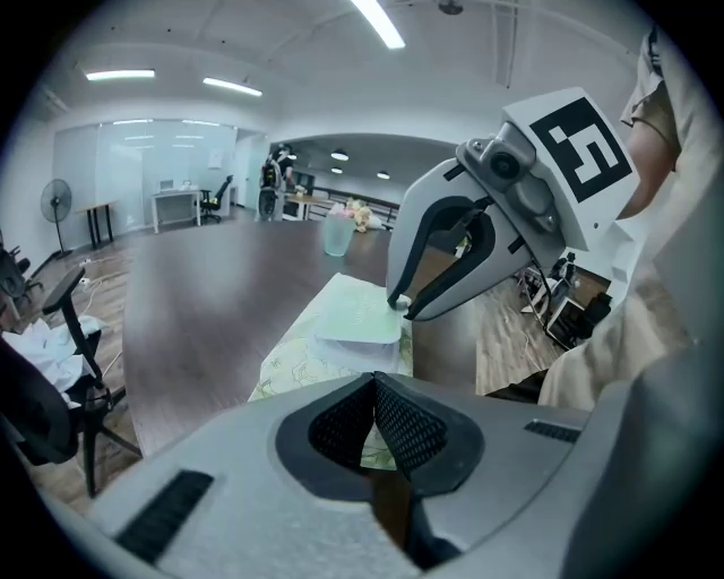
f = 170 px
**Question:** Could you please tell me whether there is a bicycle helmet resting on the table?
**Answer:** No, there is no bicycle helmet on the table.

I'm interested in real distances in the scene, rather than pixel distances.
**Question:** Calculate the distance from the spot at pixel 423,365 to the spot at pixel 404,137. Reply in plain English.
**Answer:** ~330.4cm

**Question:** Is the spot at pixel 419,140 more than 450cm from where the picture was taken? (yes/no)
**Answer:** No.

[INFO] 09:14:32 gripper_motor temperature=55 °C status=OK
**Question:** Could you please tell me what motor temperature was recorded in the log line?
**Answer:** 55 °C

**Question:** How far is it from the spot at pixel 451,301 over to the spot at pixel 444,394? Reply in plain English.
**Answer:** 6.2cm or so.

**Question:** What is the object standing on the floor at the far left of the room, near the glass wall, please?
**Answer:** It is a standing fan.

**Question:** How much distance lies between the spot at pixel 419,140 and the pale lid at 360,321, point to point? Reply in plain English.
**Answer:** Straight line: 323.7cm.

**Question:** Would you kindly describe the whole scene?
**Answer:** This is a wide-angle view of a bright indoor workspace with a large dark table, where a gripper bearing a black-and-white marker reaches toward a pale-lidded container on a patterned cloth. Another gripper fills the foreground, and a light green cup stands farther back on the table. Office chairs, desks and a glass wall can be seen in the background.

